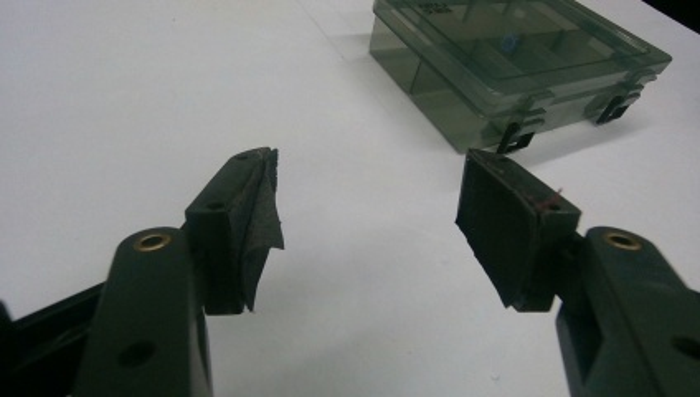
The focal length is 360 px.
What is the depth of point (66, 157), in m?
0.175
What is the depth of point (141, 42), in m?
0.244
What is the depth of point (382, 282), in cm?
16.7
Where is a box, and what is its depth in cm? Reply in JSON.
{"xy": [510, 68], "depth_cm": 23.4}
